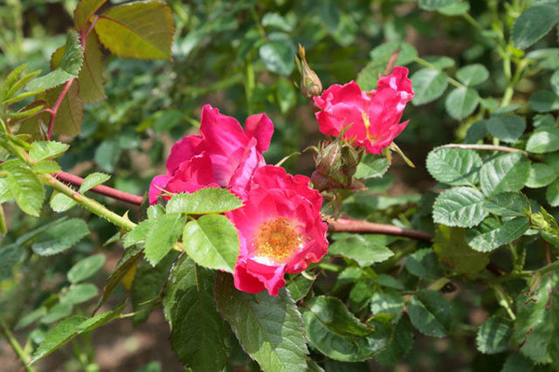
[request] Edge to edge, how wide is the thorny stem at (88, 203)?
[reply] Best guess: 0.005 m.
[request] Not the length, the width: how wide is the open pink rose at (277, 230)?
[reply] The open pink rose at (277, 230): about 0.049 m.
